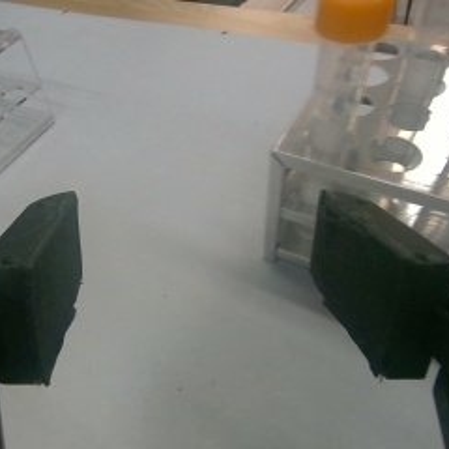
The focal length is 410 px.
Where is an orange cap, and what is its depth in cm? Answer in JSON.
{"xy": [350, 23], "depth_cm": 11.4}
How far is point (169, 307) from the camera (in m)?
0.200
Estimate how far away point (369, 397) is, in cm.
16.2
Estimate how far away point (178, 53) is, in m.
0.366
